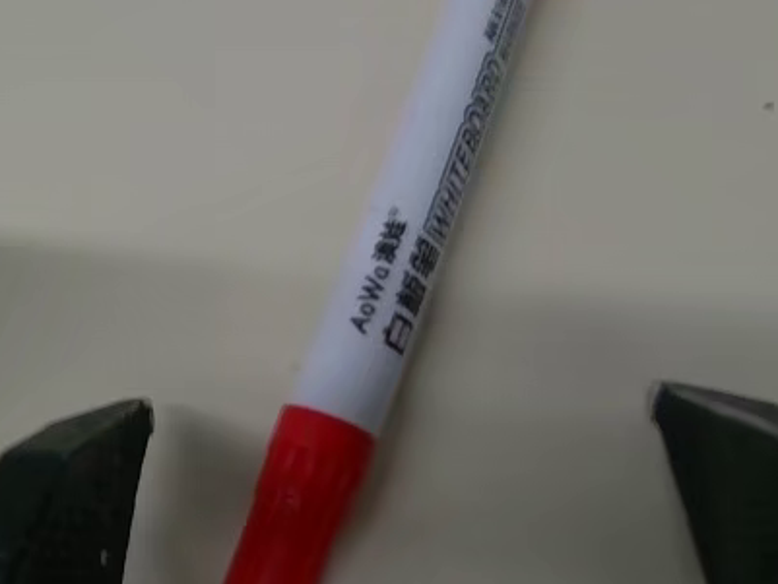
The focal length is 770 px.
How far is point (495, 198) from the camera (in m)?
0.113
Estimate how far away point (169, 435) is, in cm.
10.6
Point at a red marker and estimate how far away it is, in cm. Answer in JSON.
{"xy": [321, 451], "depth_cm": 9.4}
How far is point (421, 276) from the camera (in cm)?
10.2
